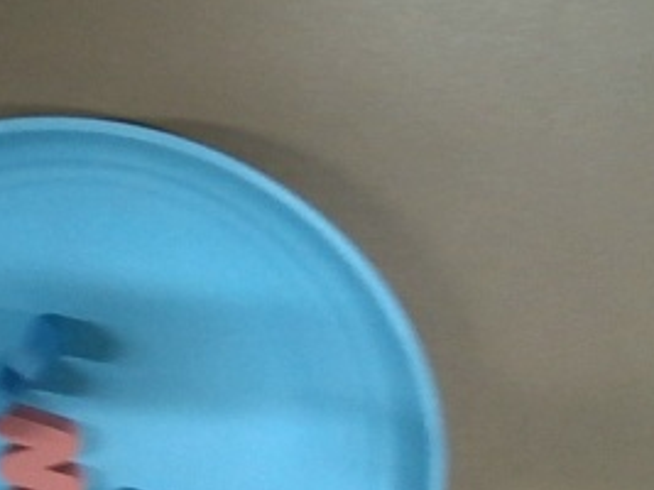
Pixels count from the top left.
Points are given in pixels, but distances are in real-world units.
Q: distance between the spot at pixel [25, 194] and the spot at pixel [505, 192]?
Best guess: 126 mm.
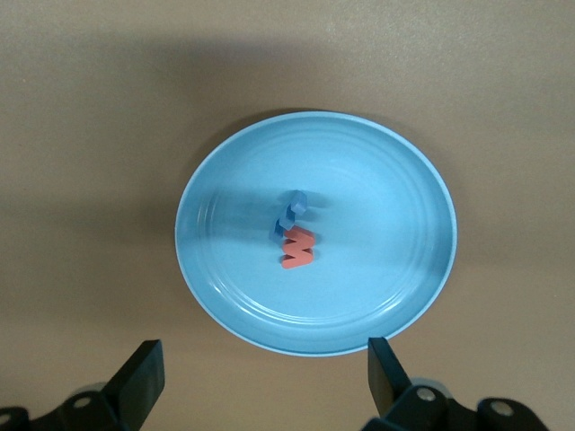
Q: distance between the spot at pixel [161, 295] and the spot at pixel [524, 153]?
Best guess: 299 mm.
